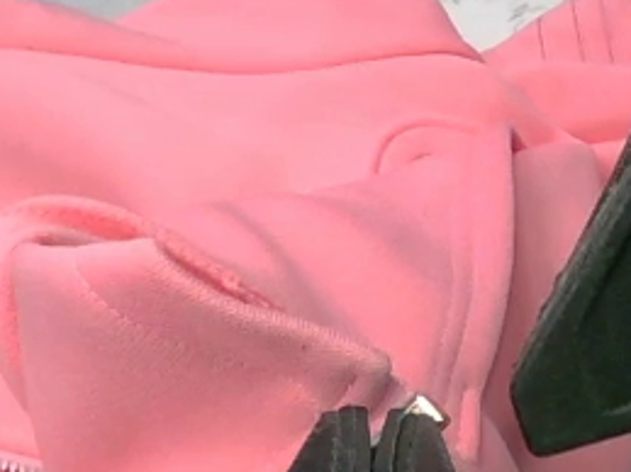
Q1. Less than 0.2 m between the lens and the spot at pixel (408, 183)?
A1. No.

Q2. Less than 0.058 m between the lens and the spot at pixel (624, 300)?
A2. No.

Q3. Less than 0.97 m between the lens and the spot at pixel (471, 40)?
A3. Yes.

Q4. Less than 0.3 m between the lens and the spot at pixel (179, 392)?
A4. Yes.

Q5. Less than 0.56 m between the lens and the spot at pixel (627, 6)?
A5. Yes.

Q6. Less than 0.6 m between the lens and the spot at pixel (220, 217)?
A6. Yes.

